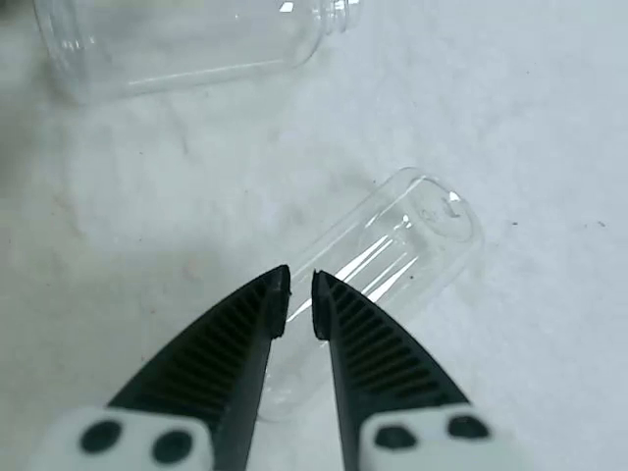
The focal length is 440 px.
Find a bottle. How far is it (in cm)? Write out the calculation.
Pixel: (112, 48)
Edges: (49, 51), (314, 51)
Size in pixels = 314 - 49 = 265 px
Real size ≈ 11.0 cm
Depth = focal length * real size / size in pixels = 440 * 11.0 / 265 = 18.3 cm
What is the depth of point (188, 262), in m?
0.172
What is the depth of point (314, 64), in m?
0.195
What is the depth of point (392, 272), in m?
0.181
